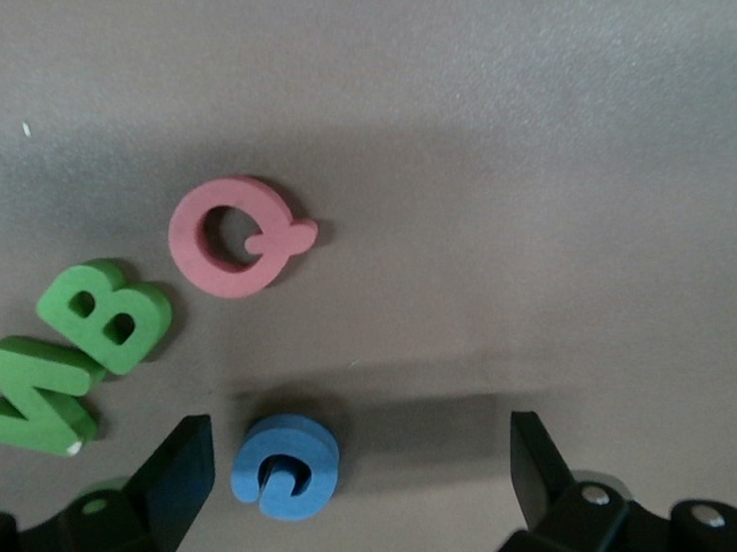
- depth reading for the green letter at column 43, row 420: 0.148 m
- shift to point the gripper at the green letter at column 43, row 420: 0.092 m to the left / 0.008 m up
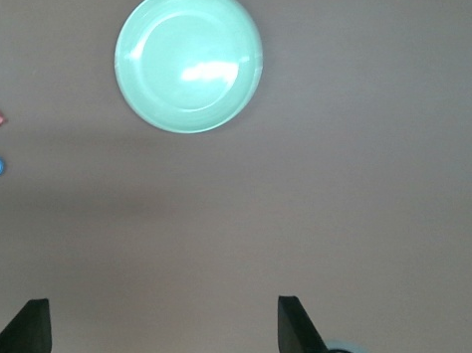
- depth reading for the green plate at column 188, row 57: 0.546 m
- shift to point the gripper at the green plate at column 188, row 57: 0.013 m to the right / 0.165 m up
